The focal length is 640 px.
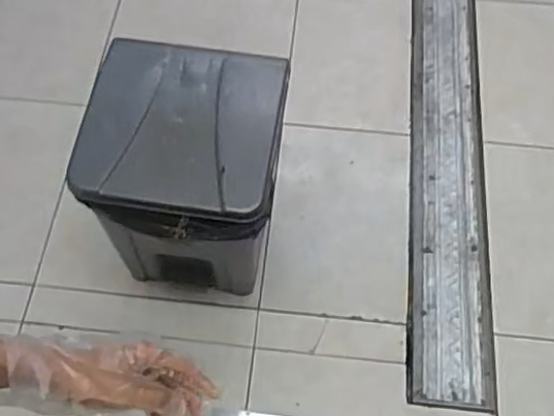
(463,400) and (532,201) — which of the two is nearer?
(463,400)

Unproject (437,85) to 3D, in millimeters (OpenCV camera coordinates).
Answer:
(528, -402, 2121)

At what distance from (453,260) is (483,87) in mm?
685

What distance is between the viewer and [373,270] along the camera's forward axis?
5.781ft

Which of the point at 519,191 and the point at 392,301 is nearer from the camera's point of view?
the point at 392,301

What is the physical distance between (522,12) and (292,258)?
4.204 feet

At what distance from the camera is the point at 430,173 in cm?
193.9

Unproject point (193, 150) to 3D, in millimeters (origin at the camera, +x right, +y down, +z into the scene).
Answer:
(-177, -122, 1356)

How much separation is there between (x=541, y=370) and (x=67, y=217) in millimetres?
1299

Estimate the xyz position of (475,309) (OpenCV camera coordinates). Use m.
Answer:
(0.534, 0.273, 1.721)

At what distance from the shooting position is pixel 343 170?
6.372 feet

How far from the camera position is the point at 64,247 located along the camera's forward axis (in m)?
1.722

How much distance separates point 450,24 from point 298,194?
890 millimetres

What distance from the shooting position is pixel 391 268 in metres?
1.767

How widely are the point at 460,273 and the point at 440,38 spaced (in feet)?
2.910

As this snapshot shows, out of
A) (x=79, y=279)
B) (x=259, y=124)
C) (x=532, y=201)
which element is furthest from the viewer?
(x=532, y=201)

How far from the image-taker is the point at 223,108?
4.524ft

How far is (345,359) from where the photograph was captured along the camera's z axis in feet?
5.315

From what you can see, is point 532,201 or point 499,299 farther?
point 532,201

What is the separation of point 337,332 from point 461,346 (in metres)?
0.321

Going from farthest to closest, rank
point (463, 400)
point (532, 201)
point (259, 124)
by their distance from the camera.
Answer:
point (532, 201), point (463, 400), point (259, 124)

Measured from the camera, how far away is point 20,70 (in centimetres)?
220.9

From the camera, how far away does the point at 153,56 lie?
1452 mm
